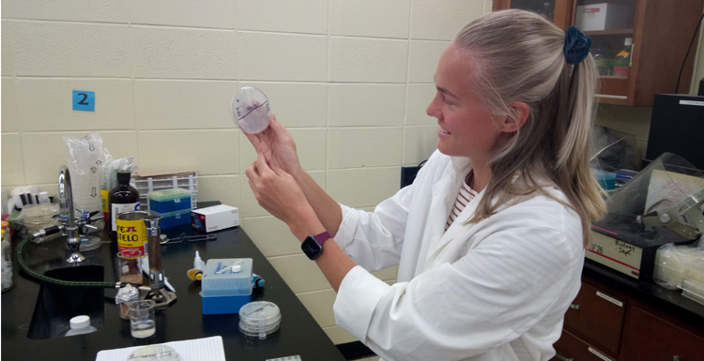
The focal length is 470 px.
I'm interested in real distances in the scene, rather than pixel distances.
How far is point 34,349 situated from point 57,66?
4.43 ft

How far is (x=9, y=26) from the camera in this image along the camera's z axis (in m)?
1.91

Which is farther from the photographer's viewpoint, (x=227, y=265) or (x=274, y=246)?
(x=274, y=246)

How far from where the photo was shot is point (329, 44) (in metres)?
2.41

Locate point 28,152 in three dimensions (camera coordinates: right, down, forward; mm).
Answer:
(-1379, -120, 2025)

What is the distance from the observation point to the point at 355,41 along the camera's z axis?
2.46 metres

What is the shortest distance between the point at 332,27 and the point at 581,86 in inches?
61.3

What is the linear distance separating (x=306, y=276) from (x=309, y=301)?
0.51 ft

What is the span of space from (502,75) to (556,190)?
28 cm

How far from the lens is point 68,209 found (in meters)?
1.64

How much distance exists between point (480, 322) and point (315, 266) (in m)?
1.73

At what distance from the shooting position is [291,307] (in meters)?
1.30

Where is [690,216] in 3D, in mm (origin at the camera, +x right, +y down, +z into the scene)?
(1274, 134, 1788)

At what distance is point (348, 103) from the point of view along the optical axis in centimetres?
250

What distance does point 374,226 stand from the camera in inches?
59.7

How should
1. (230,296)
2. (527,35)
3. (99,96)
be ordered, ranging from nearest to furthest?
(527,35), (230,296), (99,96)

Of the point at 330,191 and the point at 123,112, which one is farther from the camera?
the point at 330,191

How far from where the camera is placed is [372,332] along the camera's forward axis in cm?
103

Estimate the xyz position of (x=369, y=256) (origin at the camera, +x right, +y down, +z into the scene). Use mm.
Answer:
(55, 243, 1515)

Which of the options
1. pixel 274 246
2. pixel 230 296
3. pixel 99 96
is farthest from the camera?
pixel 274 246

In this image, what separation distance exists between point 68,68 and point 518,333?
2.01m

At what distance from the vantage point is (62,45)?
1984 millimetres

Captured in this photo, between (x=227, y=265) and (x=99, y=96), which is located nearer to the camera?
(x=227, y=265)
